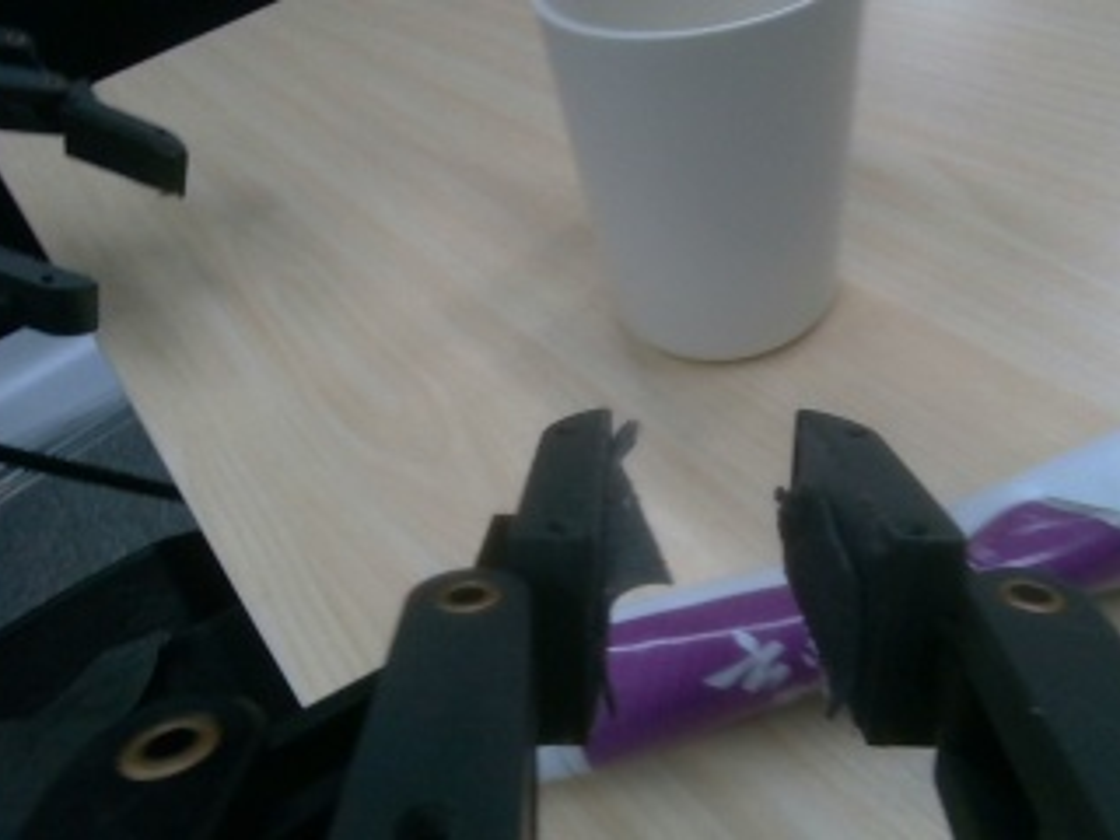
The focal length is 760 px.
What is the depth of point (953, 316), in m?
0.22
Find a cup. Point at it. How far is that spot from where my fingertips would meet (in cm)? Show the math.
Where the fingertips would meet: pixel (692, 464), depth ≈ 11.2 cm
Cup: pixel (701, 82), depth ≈ 15.0 cm
Forward = object depth − fingertip depth = 15.0 − 11.2 = 3.8 cm
Right of the fingertips ≈ 0.5 cm
Down from the fingertips ≈ -7.3 cm
Straight-line distance = √(forward² + right² + down²) = √(3.8² + 0.5² + (-7.3)²) = 8.2 cm
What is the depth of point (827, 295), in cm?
22.0
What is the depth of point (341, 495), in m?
0.21
